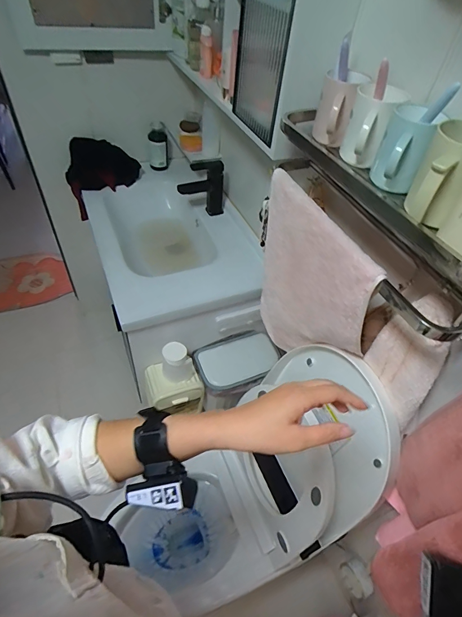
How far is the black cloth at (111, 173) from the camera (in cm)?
122.5
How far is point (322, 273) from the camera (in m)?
0.70
